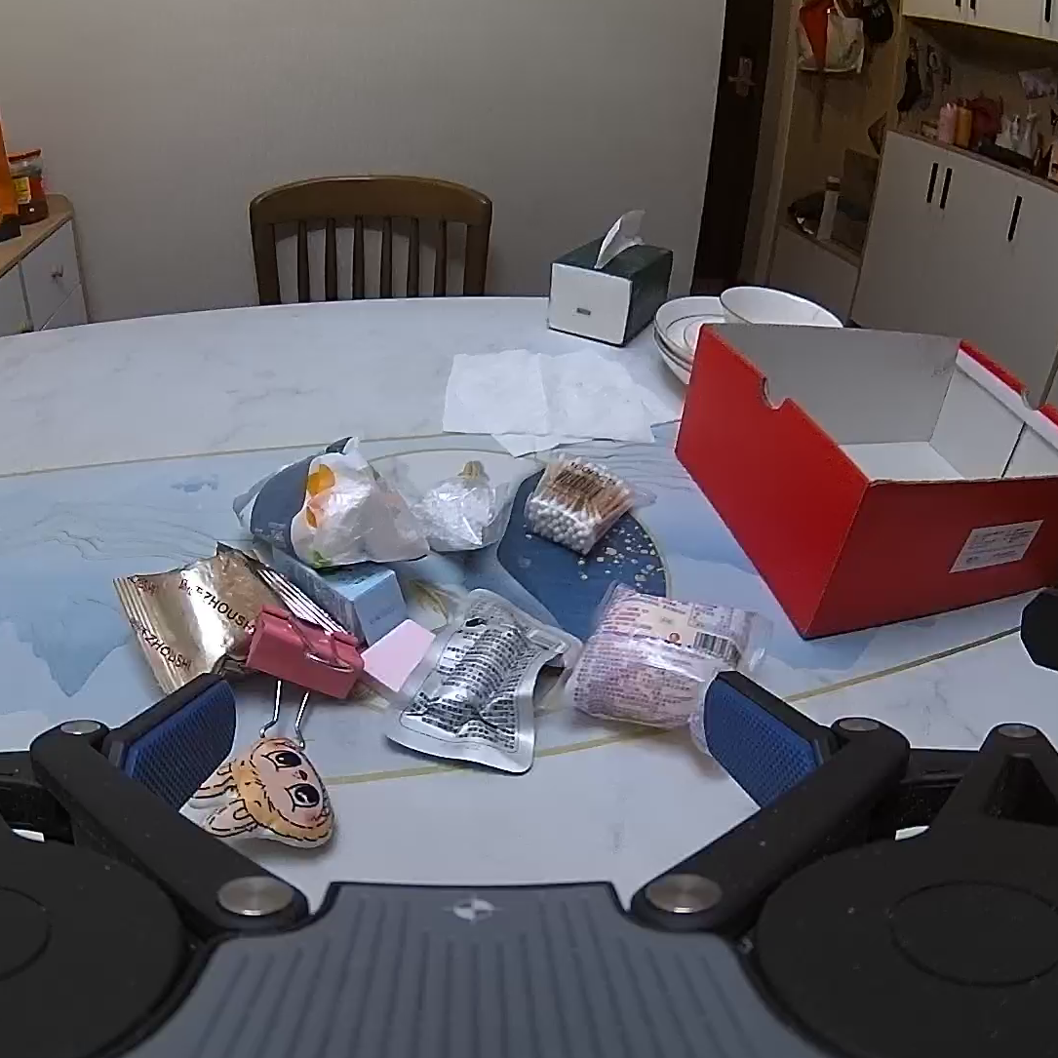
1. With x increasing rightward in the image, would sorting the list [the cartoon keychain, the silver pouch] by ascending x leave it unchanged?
yes
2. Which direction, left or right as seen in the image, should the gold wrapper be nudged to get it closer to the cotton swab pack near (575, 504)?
right
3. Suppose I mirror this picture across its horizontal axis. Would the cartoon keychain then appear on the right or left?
left
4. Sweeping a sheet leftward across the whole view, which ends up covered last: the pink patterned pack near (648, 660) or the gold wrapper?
the gold wrapper
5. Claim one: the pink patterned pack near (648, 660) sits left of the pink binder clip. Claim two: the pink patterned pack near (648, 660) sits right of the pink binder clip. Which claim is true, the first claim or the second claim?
the second claim
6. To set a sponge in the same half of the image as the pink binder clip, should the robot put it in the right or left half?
left
